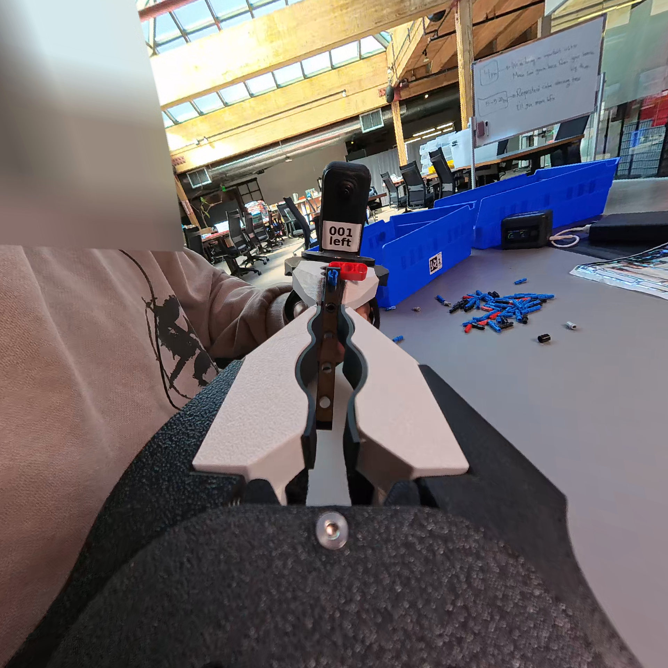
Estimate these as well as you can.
How far is the point at <135, 313> from me, looking through this camera? Roughly is fine. Reply in plain English.
Estimated at 25 cm.
In terms of distance from the camera, does the point at <279, 455> exceed the point at <550, 491>? Write 1 for yes and 0 for no.
0
Does the point at <477, 127> sit beyond the 600 cm mark from the camera? Write 1 for yes and 0 for no.
0
Distance from the point at <279, 455> to the point at <477, 127>? Roughly is fine. Reply in plain English.
roughly 325 cm
I'd like the distance from the camera to the point at <360, 443>. Roughly is fine. Reply in plain English.
7 cm, roughly.
What distance separates the point at <64, 278> from the camera? Roughly is fine. Reply in plain English.
Around 20 cm.
How distant is the point at <64, 278> from the point at <135, 313>? Roughly is fine. Reply in plain English.
Somewhere around 6 cm.
How far are the point at <289, 453> and the point at <360, 443> from each other? Roughly is fine. Reply in plain English.
About 2 cm, straight-line.
